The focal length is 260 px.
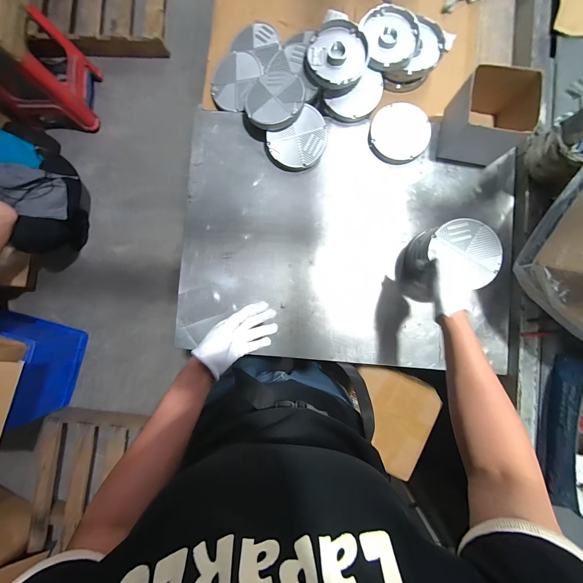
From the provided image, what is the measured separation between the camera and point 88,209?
144.2 cm

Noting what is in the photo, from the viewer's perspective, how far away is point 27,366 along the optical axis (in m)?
1.183

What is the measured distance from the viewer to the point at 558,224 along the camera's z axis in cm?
49.1

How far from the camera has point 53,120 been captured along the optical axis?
1559mm

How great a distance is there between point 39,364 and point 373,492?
162.3 centimetres

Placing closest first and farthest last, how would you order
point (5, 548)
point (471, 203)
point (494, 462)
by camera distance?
point (494, 462) < point (471, 203) < point (5, 548)

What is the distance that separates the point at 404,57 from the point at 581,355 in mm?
801

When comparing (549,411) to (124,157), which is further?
(124,157)

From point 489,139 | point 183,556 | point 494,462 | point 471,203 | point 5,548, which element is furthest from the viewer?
point 5,548

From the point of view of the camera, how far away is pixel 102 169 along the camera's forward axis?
145.7 centimetres

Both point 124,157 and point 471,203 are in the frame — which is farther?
point 124,157

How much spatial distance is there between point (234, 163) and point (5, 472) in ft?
6.640

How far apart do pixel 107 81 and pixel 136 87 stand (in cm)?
17.1

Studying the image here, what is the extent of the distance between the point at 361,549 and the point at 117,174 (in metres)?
1.829

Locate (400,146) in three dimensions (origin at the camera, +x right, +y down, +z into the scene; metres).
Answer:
(0.267, -0.355, 0.635)

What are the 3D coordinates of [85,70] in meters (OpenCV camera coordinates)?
(-1.089, -1.168, 1.374)

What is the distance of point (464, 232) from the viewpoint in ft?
1.692

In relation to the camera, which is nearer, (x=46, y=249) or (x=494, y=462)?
(x=494, y=462)

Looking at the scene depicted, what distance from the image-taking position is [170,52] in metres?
1.516

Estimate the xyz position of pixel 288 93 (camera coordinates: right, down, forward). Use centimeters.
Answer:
(-0.8, -46.1, 60.7)

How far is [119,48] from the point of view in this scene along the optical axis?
4.854 ft

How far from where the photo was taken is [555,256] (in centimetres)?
46.5

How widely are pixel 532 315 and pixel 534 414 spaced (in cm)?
22.8
